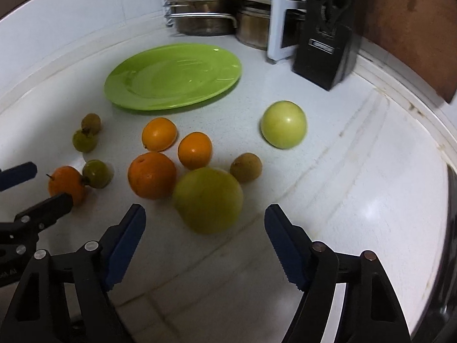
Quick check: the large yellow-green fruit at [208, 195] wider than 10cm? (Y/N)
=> N
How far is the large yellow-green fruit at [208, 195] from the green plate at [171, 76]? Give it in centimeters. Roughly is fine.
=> 24cm
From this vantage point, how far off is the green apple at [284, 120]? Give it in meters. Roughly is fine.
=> 0.17m
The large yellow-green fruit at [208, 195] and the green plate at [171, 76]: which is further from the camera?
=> the green plate
